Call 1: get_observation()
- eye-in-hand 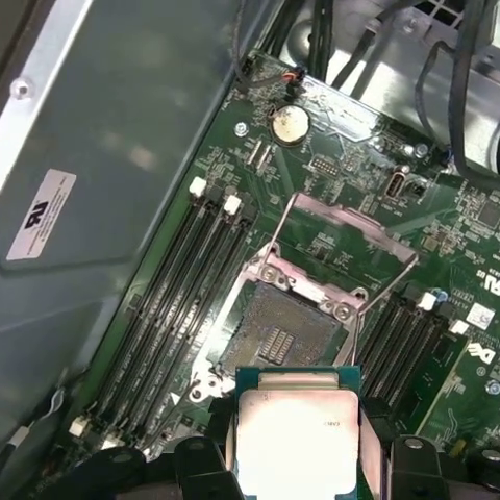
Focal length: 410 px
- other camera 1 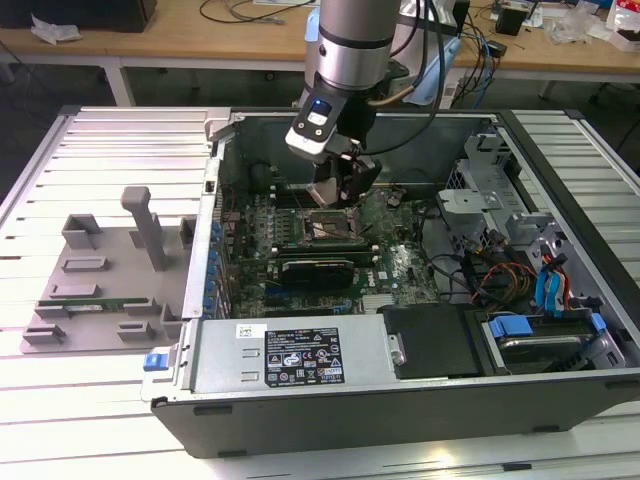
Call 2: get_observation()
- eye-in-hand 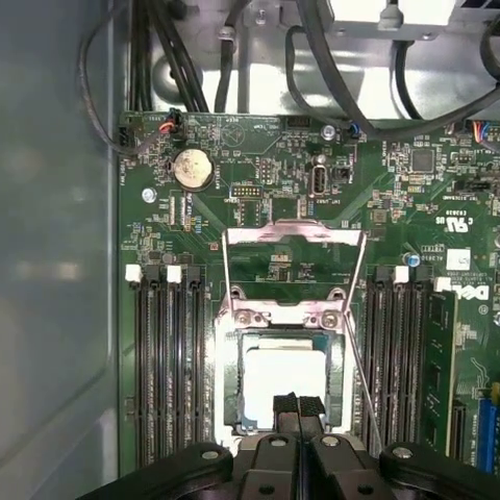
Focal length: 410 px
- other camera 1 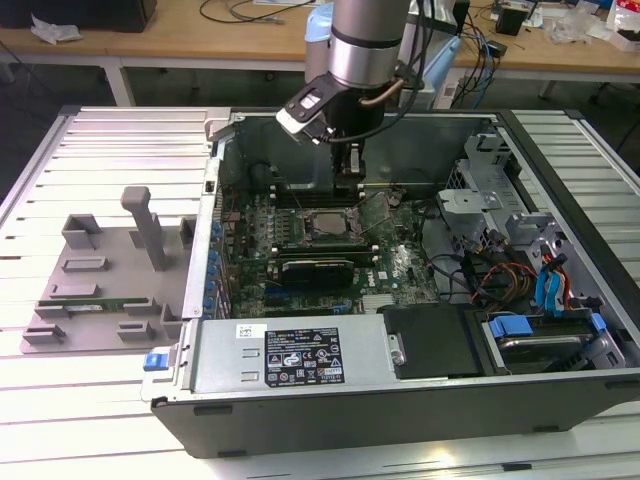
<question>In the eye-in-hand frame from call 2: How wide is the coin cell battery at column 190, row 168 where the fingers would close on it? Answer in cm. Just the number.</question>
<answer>2.3</answer>
